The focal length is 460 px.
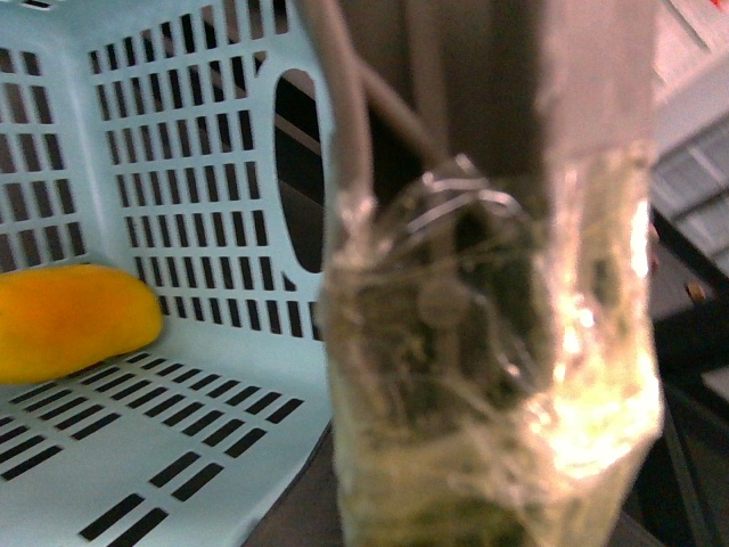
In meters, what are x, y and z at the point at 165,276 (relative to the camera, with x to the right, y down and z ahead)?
(-0.137, -0.003, 0.312)

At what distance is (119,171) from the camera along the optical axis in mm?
304

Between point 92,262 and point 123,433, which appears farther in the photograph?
point 92,262

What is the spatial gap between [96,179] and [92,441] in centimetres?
17.7

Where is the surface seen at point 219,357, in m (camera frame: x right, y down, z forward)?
(-0.094, 0.050, 0.295)

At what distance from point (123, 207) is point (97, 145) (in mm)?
44

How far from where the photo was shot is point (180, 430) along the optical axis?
230mm

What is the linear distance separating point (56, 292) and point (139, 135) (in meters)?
0.110

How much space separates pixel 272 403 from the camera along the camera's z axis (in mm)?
249

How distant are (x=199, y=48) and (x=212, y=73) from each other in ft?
0.049

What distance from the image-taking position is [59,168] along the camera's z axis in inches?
11.91

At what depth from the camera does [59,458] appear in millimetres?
211

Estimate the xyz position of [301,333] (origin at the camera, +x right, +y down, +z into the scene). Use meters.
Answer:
(-0.038, 0.032, 0.274)

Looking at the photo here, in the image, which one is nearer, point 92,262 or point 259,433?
point 259,433

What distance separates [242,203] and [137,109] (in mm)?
95

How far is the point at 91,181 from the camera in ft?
1.003

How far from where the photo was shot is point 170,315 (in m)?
0.316

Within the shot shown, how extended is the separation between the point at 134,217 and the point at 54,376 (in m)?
0.114

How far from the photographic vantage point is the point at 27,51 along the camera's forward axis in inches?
10.72

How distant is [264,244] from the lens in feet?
0.910
